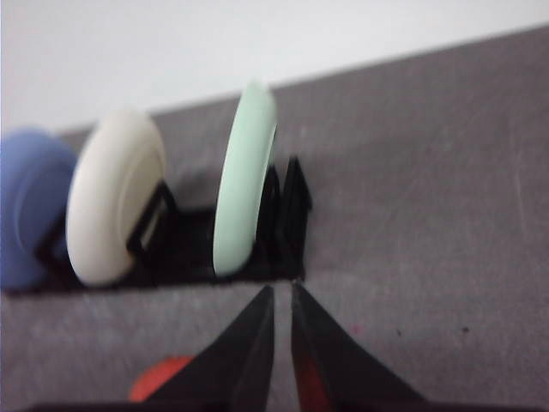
Determine the distance from the white plate seen at [117, 206] to pixel [532, 13]. In millimeters, please. Answer: 691 mm
Determine the distance from pixel [383, 360] to pixel [440, 258]. In millimeters, please. Answer: 118 mm
Determine the distance from pixel [45, 149] to pixel [339, 243]. In millimeters, please. Answer: 351 mm
